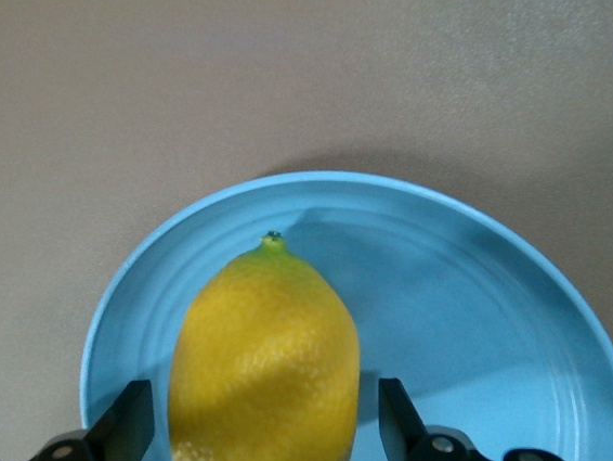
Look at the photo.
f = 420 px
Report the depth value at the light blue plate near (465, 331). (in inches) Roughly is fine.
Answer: About 6 in.
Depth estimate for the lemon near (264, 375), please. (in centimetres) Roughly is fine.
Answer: About 11 cm.
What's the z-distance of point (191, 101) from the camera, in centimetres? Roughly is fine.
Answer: About 16 cm.
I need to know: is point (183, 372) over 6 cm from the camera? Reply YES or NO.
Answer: YES.
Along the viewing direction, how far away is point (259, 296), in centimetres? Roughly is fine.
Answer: About 12 cm.
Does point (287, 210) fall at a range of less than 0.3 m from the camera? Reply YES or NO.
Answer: YES.
